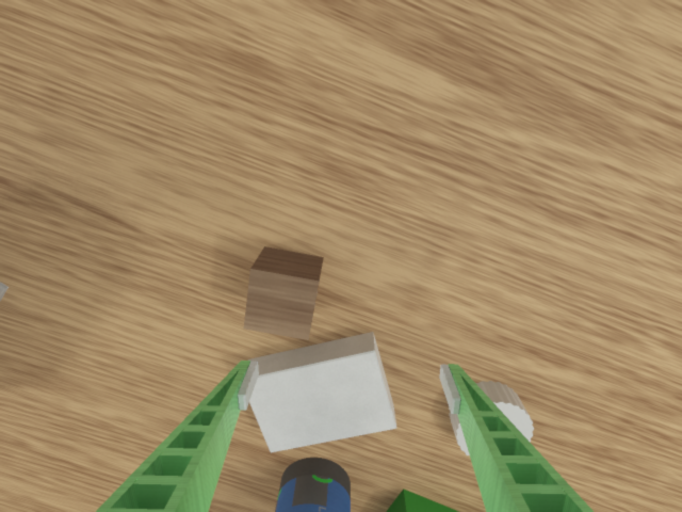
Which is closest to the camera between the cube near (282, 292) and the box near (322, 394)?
the cube

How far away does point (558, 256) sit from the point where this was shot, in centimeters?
23.4 centimeters

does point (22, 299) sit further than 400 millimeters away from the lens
no

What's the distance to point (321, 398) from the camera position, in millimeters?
245 millimeters

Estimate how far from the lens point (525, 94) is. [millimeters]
205 millimeters

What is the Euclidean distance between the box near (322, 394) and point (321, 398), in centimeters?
0.3 centimeters

